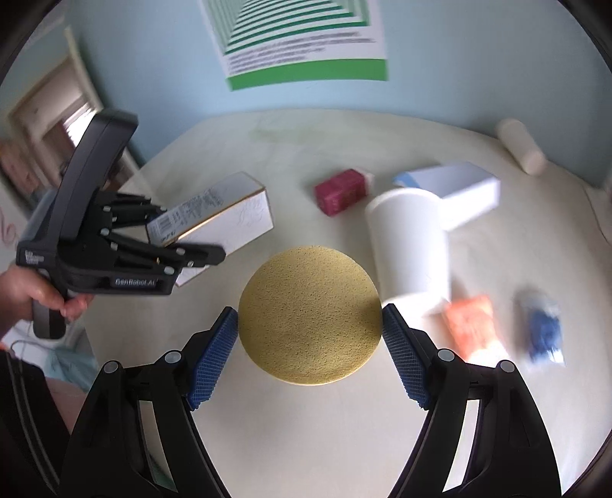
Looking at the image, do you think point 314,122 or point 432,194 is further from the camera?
point 314,122

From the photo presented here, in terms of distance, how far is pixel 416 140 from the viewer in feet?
1.09

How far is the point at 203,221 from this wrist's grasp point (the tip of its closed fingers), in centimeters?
9.8

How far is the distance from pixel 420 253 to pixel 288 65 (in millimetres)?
554

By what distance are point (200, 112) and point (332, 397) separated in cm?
97.5

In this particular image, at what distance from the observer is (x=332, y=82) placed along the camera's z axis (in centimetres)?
43.5

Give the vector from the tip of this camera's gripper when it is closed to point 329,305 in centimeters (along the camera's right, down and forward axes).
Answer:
(0.9, -1.0, -2.1)

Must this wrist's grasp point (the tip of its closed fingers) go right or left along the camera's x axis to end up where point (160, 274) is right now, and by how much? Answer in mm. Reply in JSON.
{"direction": "left", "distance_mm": 89}

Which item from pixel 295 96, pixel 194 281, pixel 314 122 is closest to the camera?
pixel 194 281

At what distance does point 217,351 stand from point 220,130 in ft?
2.10

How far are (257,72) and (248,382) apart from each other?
68.3 cm

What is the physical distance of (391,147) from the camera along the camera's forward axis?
33.0cm

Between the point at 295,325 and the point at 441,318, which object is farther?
the point at 441,318

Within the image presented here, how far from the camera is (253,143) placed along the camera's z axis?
43.9cm

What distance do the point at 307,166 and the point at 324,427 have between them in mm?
327

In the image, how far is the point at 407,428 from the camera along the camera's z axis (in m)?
0.12

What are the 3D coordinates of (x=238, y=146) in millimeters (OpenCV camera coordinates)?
(-150, -221, 450)

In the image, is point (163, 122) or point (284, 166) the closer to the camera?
point (284, 166)

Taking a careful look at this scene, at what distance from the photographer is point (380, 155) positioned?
1.052 ft

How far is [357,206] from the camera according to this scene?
26.5 centimetres

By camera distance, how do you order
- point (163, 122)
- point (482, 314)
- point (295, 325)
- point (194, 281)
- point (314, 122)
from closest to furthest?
point (295, 325)
point (482, 314)
point (194, 281)
point (314, 122)
point (163, 122)

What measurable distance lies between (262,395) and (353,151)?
343 mm

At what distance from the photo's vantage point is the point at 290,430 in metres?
0.14

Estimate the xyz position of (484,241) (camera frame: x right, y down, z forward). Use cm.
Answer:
(18.6, -0.9, 19.9)

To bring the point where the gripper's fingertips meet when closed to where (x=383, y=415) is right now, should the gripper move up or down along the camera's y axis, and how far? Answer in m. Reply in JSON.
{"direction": "down", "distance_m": 0.085}

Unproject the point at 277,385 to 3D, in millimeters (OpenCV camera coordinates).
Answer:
(-26, 110, 166)

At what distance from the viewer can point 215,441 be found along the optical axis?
139 mm
